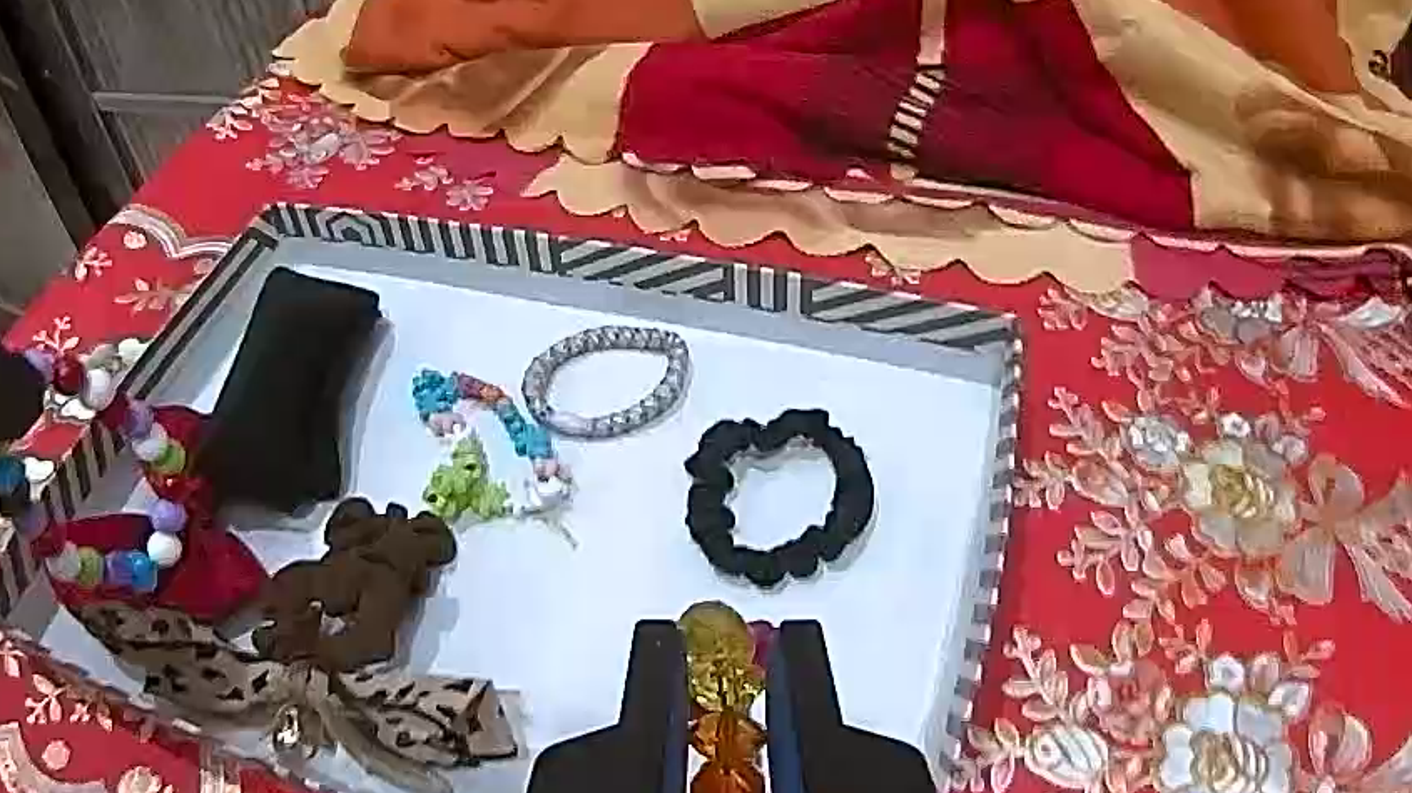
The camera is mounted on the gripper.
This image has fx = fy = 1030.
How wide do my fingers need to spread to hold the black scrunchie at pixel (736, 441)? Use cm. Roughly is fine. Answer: Best guess: 6 centimetres.
